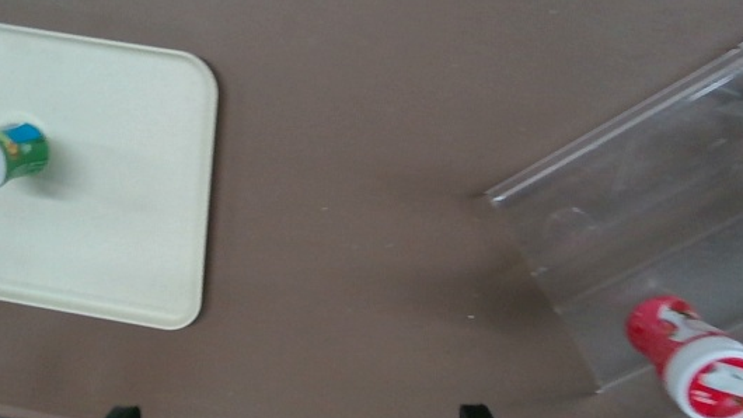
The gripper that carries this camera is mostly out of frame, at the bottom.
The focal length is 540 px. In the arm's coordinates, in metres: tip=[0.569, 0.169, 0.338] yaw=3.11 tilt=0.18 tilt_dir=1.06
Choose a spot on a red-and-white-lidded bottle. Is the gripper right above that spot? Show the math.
Red-and-white-lidded bottle: at (704, 362)
Spot straight below the gripper: (359, 174)
Error right in the picture ≈ 0.220 m
Error up in the picture ≈ -0.085 m
Picture right, in the arm's axes = (cos(yaw), sin(yaw)) = (cos(3.11), sin(3.11)) = (-1.000, 0.032)
Picture up, in the arm's axes = (-sin(yaw), cos(yaw)) = (-0.032, -1.000)
Move = error right · picture right + error up · picture up = 0.220 · (-1.000, 0.032) + (-0.085) · (-0.032, -1.000) = (-0.217, 0.092) m
Target = tip + move = (0.569, 0.169) + (-0.217, 0.092) = (0.352, 0.261) m
Distance to move = √((-0.217)² + 0.092²) = 0.236 m
Lined up (within 0.02 m)? 0.236 ≥ 0.02, so no
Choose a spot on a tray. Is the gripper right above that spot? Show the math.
Tray: at (119, 225)
Spot straight below the gripper: (359, 174)
Error right in the picture ≈ -0.231 m
Error up in the picture ≈ -0.047 m
Picture right, in the arm's axes = (cos(yaw), sin(yaw)) = (cos(3.11), sin(3.11)) = (-1.000, 0.032)
Picture up, in the arm's axes = (-sin(yaw), cos(yaw)) = (-0.032, -1.000)
Move = error right · picture right + error up · picture up = -0.231 · (-1.000, 0.032) + (-0.047) · (-0.032, -1.000) = (0.233, 0.040) m
Target = tip + move = (0.569, 0.169) + (0.233, 0.040) = (0.802, 0.209) m
Distance to move = √(0.233² + 0.040²) = 0.236 m
Lined up (within 0.02 m)? 0.236 ≥ 0.02, so no
